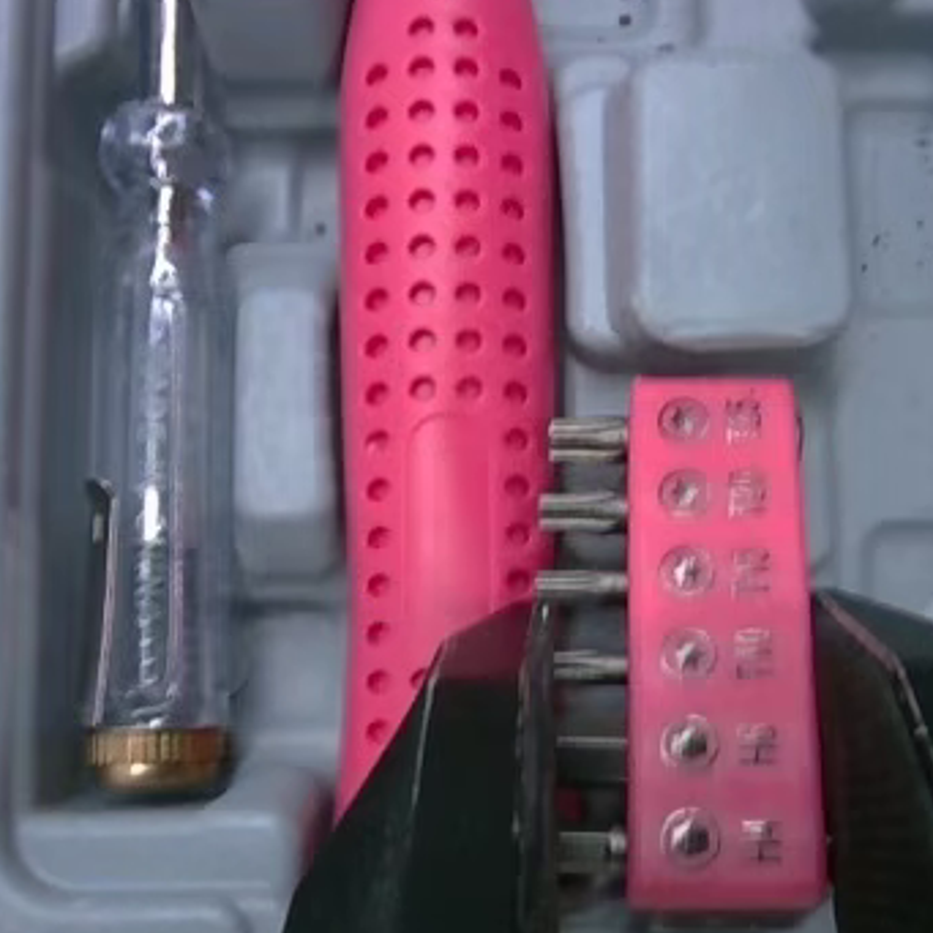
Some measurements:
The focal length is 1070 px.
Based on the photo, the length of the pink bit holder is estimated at five centimetres.
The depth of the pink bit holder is nine centimetres.
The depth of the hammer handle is ten centimetres.
